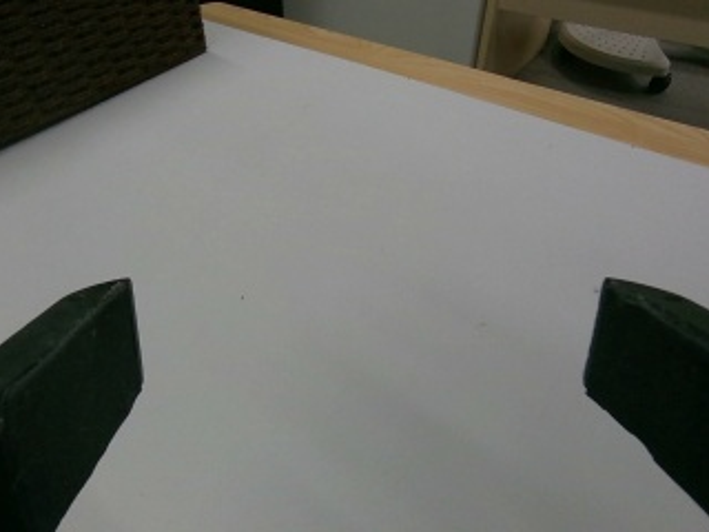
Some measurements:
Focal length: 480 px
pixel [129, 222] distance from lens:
31.9 cm
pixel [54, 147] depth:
38.5 cm
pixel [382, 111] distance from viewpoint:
41.6 cm
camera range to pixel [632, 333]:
8.7 cm
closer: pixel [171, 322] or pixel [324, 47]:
Pixel [171, 322]
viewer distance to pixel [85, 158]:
37.3 cm
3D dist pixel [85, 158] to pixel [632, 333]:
40.3 cm
